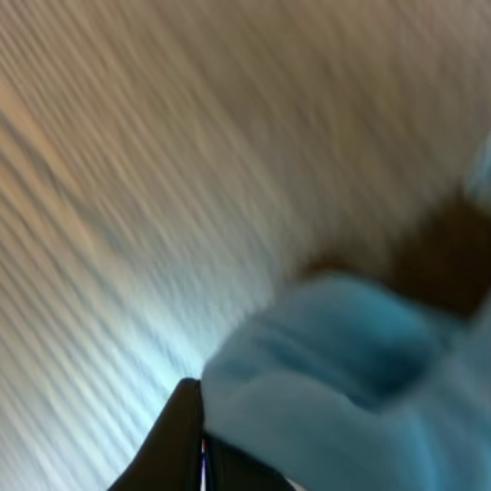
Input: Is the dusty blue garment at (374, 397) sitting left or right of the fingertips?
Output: Right, as far as I can tell.
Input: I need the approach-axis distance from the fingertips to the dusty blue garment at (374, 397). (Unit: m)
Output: Around 0.018 meters to go.
